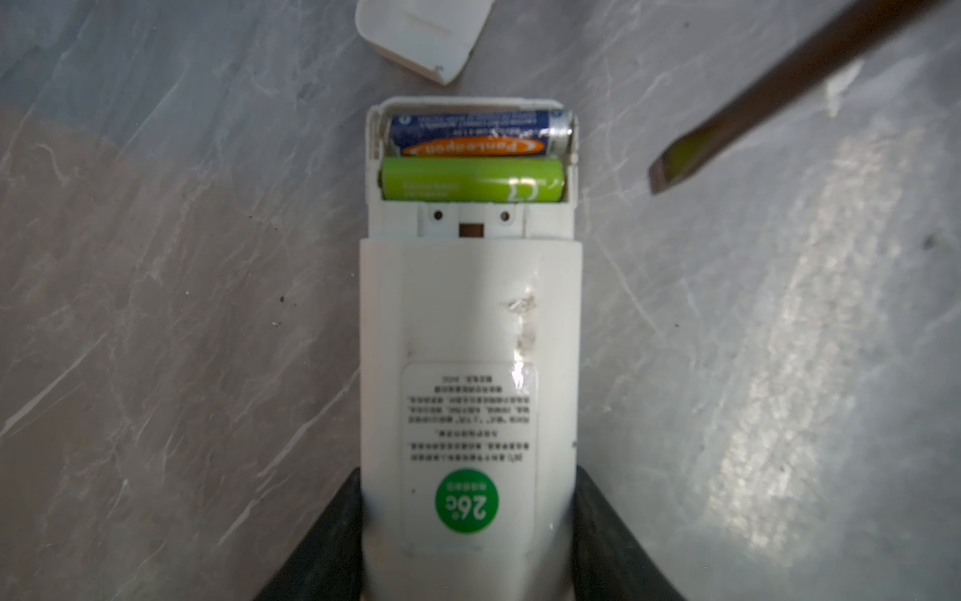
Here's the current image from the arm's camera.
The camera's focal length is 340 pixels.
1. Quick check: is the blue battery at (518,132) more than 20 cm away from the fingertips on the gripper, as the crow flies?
No.
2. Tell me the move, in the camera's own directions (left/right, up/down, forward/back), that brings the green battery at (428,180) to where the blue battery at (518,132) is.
Right 2.2 cm / up 1.1 cm / forward 0.2 cm.
